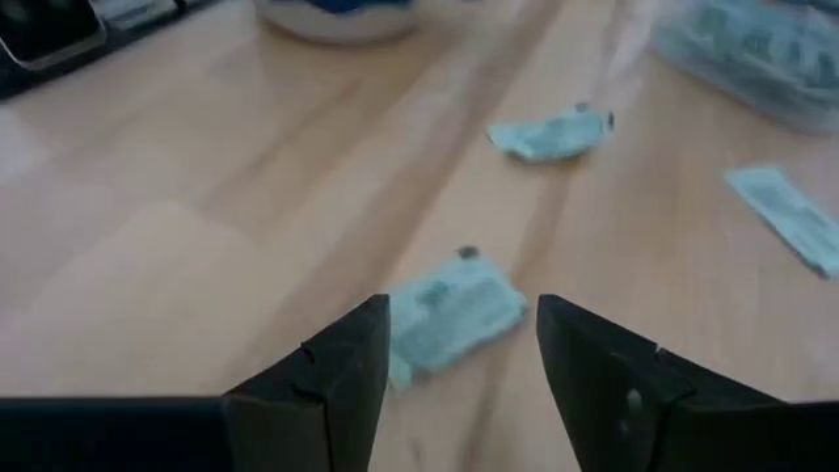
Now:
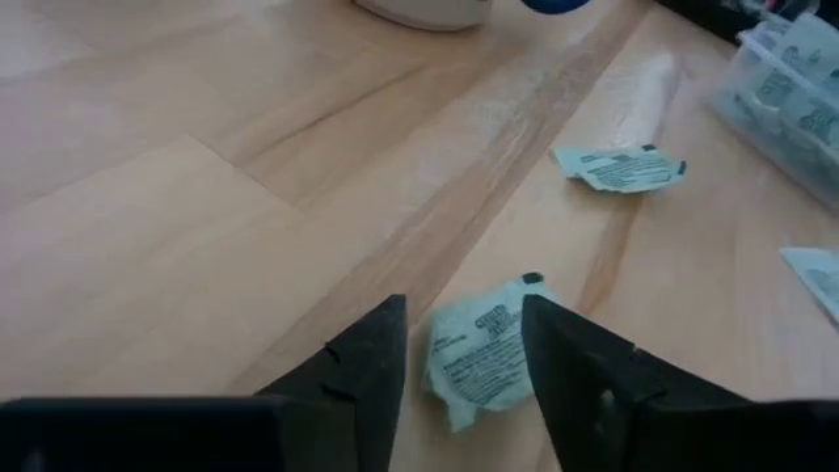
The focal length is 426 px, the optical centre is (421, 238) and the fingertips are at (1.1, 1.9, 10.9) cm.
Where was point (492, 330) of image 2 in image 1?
[430, 304]
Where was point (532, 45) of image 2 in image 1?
[466, 33]
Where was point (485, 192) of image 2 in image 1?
[424, 183]
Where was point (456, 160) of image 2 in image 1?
[395, 162]
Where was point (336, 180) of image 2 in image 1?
[287, 205]
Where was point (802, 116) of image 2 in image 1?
[744, 36]
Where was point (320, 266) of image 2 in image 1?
[281, 279]
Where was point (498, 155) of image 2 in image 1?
[434, 147]
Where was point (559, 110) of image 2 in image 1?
[495, 90]
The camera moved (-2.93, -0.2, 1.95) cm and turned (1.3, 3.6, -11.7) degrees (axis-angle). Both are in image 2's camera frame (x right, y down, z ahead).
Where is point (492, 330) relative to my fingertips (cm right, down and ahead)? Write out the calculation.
Same point in image 1: (430, 304)
Lens distortion: small
Corrected for the turn = (430, 304) rotated by (-1.3, -3.6, 11.7) degrees = (389, 312)
Parallax in x = 389 − 492 = -103 px
Pixels from centre = 389 − 421 = -32 px
Depth = (focal length × move right − pixels from centre × move ahead) / parallax = (426 × (-2.93) − (-32) × 1.95) / (-103) = (-1248.18 − (-62.4)) / (-103) = -1185.78 / (-103) = 11.5 cm
Right of the camera = (x − centre x) × depth / focal length = (492 − 421) × 11.5 / 426 = 1.9 cm
Down from the camera = (y − centre y) × depth / focal length = (330 − 238) × 11.5 / 426 = 2.5 cm
Offset = (right, down, depth) − fingertips = (1.9, 2.5, 11.5) − (1.1, 1.9, 10.9) = (0.8, 0.6, 0.6) cm
Between the fingers? yes
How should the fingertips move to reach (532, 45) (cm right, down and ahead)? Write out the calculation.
Same point in image 1: (466, 33)
Lens distortion: small
Corrected for the turn = (466, 33) rotated by (-1.3, -3.6, 11.7) degrees = (478, 57)
Parallax in x = 478 − 532 = -54 px
Pixels from centre = 478 − 421 = 57 px
Depth = (focal length × move right − pixels from centre × move ahead) / parallax = (426 × (-2.93) − 57 × 1.95) / (-54) = (-1248.18 − 111.15) / (-54) = -1359.33 / (-54) = 25.2 cm
Right of the camera = (x − centre x) × depth / focal length = (532 − 421) × 25.2 / 426 = 6.6 cm
Down from the camera = (y − centre y) × depth / focal length = (45 − 238) × 25.2 / 426 = -11.4 cm
Offset = (right, down, depth) − fingertips = (6.6, -11.4, 25.2) − (1.1, 1.9, 10.9) = (5.5, -13.3, 14.3) cm
Between the fingers? no
